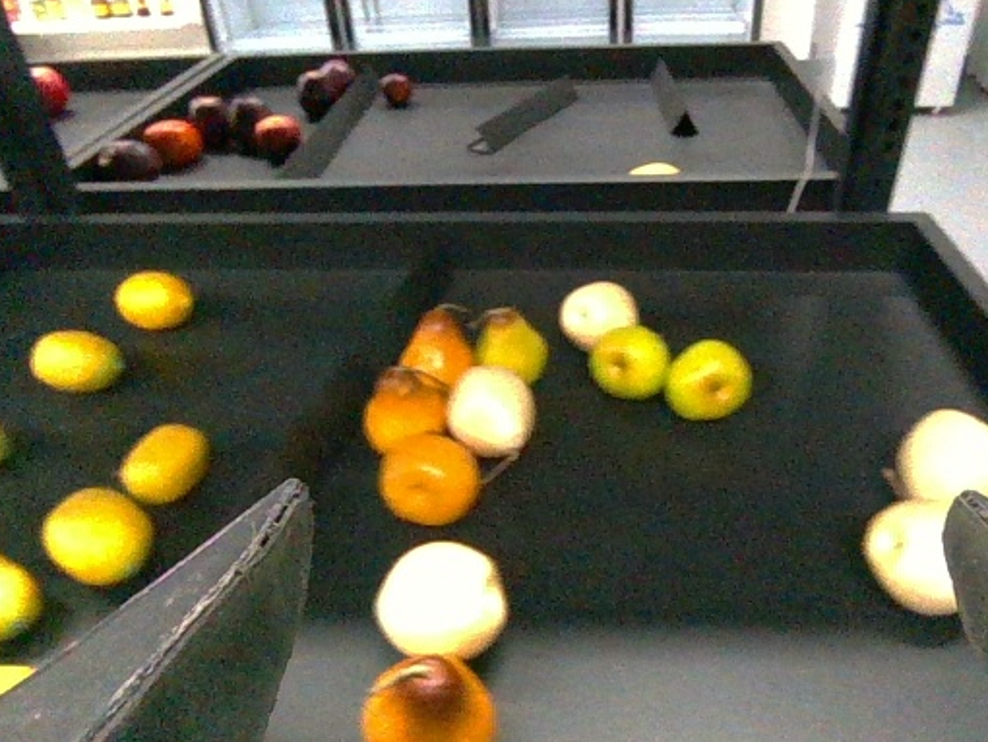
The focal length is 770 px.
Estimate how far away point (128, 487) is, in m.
0.634
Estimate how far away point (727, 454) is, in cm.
69.8
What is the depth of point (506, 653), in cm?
52.0
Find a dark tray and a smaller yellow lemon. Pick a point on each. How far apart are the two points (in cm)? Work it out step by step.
Dark tray: pixel (669, 680), depth: about 49.8 cm
Smaller yellow lemon: pixel (152, 301), depth: about 85.9 cm
Offset across the image: about 59.2 cm
Depth offset = 85.9 - 49.8 = 36.1 cm
Straight-line distance = sqrt(offset across the image^2 + depth offset^2) = sqrt(59.2^2 + 36.1^2) = 69.3 cm
